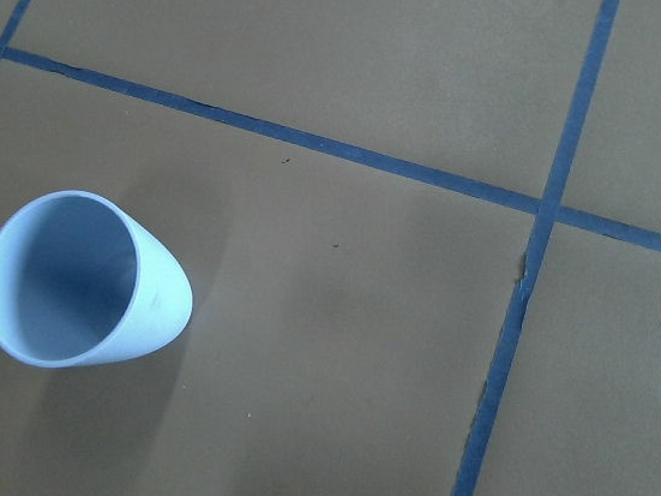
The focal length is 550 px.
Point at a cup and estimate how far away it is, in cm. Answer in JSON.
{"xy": [82, 288], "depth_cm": 32.0}
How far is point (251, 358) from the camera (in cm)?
32.7
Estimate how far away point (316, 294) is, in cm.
33.0
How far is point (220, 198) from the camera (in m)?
0.36
